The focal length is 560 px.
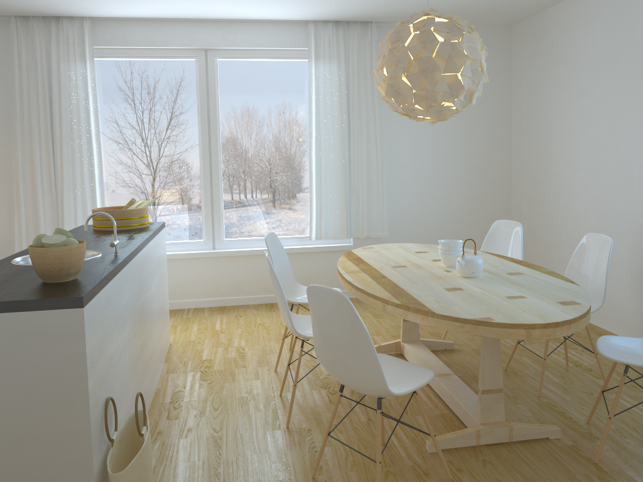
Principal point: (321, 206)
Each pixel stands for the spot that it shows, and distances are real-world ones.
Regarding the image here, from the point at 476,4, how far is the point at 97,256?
3.78m

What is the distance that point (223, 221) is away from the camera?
17.8 feet

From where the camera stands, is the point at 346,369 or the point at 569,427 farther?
the point at 569,427

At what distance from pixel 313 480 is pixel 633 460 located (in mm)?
1458

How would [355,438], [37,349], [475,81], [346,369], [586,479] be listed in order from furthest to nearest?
[475,81], [355,438], [586,479], [346,369], [37,349]

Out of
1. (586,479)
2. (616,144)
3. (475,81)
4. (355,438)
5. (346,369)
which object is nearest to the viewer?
(346,369)

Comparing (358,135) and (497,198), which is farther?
(497,198)

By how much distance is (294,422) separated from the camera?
297 centimetres

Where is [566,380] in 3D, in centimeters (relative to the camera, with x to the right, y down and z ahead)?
(151, 108, 343)

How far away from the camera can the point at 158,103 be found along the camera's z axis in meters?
5.24

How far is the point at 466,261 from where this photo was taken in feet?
9.95

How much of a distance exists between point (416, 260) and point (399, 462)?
4.46ft

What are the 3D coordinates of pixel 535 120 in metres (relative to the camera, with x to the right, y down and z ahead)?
(2.04, -0.81, 5.29)

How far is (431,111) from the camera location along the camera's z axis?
3.05 metres

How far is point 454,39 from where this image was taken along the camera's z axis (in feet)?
9.50

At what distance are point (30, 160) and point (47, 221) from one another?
567mm

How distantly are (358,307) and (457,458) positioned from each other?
2.69m

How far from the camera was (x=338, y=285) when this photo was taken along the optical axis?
557cm

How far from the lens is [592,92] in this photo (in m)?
4.44

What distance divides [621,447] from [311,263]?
10.8 feet

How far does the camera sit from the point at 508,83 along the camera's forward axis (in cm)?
569

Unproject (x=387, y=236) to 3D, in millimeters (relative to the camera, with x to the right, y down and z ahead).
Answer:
(669, 313, 5616)

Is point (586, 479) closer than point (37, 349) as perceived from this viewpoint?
No
